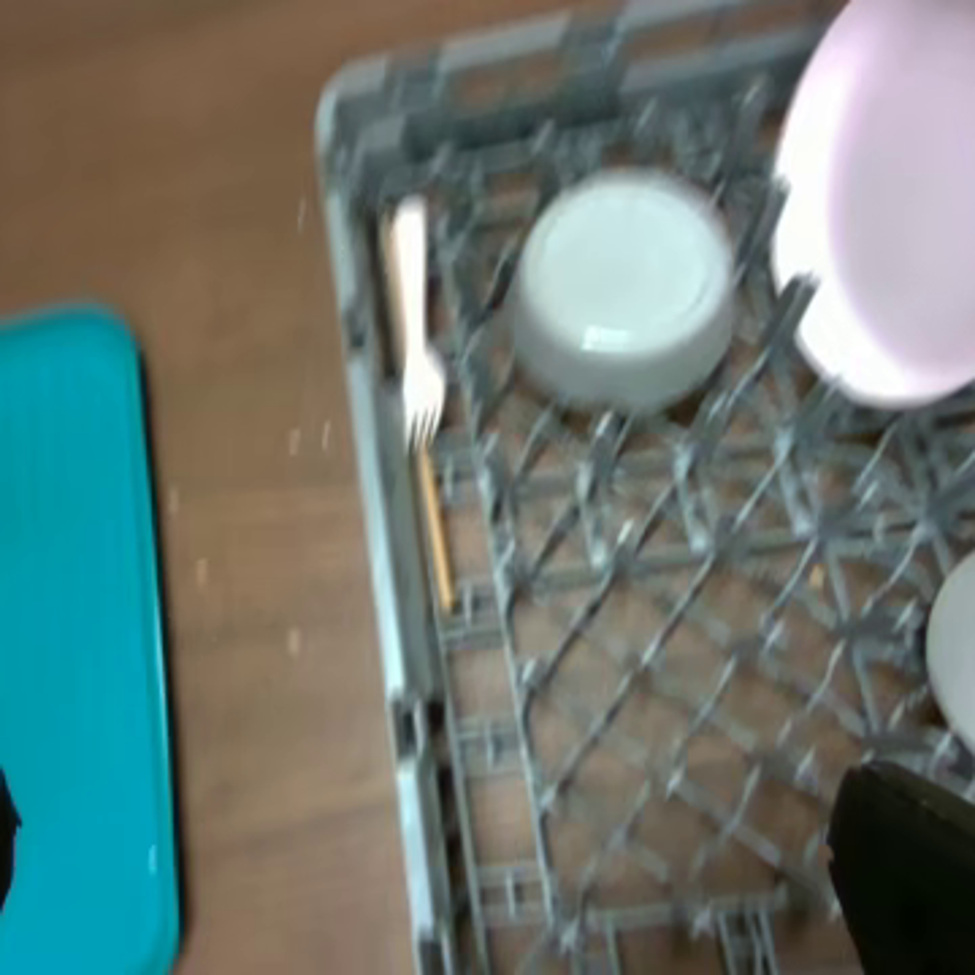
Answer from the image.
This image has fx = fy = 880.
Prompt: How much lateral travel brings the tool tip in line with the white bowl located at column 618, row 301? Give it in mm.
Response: Just about 90 millimetres right.

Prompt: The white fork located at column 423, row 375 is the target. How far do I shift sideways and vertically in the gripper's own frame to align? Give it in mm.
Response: It's 1 millimetre left and 75 millimetres down.

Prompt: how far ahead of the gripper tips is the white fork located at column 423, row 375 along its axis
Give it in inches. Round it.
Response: 15 inches from the fingertips.

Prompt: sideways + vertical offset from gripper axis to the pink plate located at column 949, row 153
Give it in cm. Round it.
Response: It's 22 centimetres right and 5 centimetres up.

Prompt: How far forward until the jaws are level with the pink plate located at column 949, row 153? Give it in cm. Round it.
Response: About 32 centimetres, forward only.

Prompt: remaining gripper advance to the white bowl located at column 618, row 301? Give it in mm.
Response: 339 millimetres.

